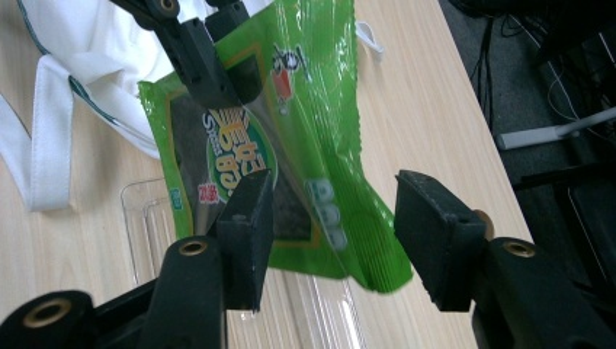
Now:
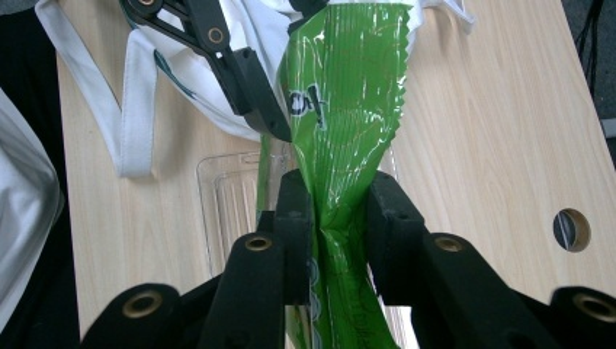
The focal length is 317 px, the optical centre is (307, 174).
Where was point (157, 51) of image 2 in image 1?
[73, 77]
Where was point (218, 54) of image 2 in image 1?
moved
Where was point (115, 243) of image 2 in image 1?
[24, 286]
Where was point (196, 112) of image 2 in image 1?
[120, 139]
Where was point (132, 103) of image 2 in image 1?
[45, 131]
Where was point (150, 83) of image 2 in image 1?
[65, 110]
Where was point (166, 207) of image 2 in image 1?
[88, 240]
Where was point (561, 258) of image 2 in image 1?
hidden
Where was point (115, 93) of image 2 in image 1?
[23, 121]
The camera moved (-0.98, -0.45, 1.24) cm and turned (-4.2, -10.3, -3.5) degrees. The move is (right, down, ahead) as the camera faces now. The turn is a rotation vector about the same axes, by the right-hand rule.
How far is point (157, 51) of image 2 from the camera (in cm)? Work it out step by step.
Same point in image 1: (73, 77)
Lens distortion: small
With the camera's turn undone = (73, 77) rotated by (4.2, 10.3, 3.5) degrees = (153, 51)
Parallax in x = 153 - 157 = -4 px, too small to triangulate
Depth ~ 23.3 cm
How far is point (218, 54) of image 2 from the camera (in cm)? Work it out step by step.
Same point in image 1: it moved, so can't triangulate
Depth ~ 11.3 cm
